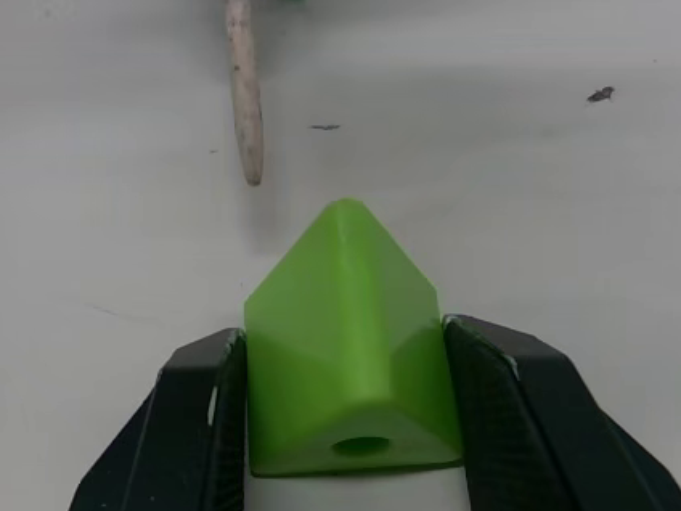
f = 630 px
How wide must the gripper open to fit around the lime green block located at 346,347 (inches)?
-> 1.2 inches
